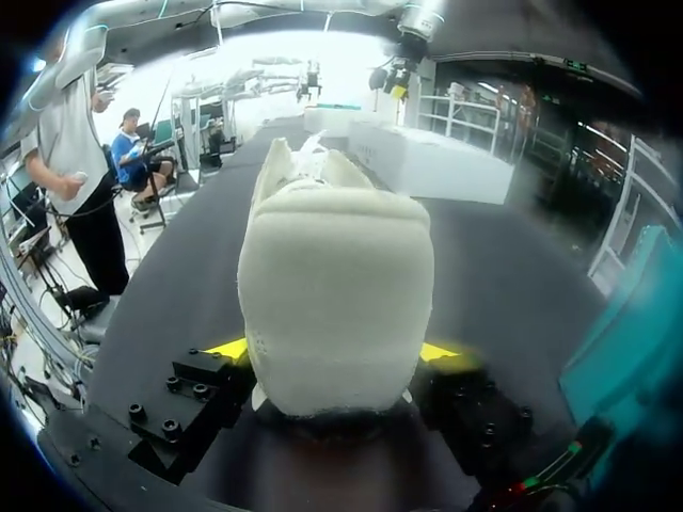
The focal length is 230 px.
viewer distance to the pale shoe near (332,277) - 6.5 centimeters
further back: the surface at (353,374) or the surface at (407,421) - the surface at (407,421)
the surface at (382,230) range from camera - 6.5 centimeters
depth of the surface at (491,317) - 16.4 centimeters
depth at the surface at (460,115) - 304.8 centimeters
